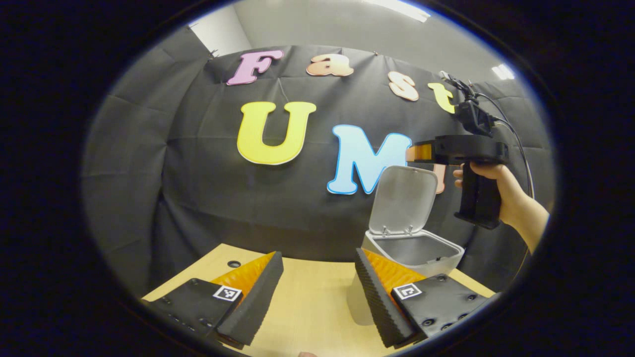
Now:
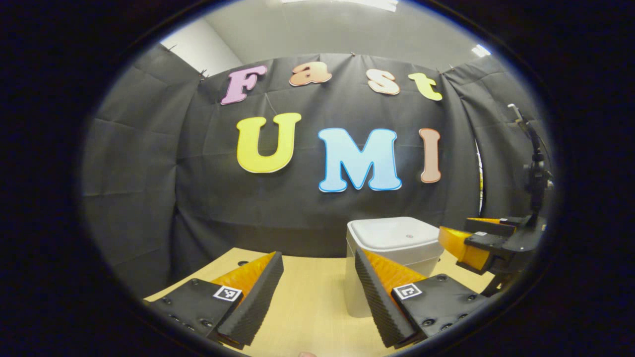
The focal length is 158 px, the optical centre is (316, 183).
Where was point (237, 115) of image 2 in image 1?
[244, 98]
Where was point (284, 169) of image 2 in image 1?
[290, 163]
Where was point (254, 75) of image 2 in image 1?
[268, 59]
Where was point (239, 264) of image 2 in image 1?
[229, 263]
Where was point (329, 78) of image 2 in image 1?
[350, 72]
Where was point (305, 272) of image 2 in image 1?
[304, 274]
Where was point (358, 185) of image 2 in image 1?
[368, 190]
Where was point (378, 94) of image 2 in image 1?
[397, 98]
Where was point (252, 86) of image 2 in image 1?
[264, 69]
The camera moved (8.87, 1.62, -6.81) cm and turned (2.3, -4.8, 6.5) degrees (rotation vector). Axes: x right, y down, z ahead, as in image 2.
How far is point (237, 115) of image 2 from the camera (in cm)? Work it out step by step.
Same point in image 1: (244, 98)
Lens distortion: too large to triangulate
Depth by eye ~ 76.1 cm
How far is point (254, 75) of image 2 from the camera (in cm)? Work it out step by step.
Same point in image 1: (268, 59)
Lens distortion: too large to triangulate
Depth by eye ~ 75.2 cm
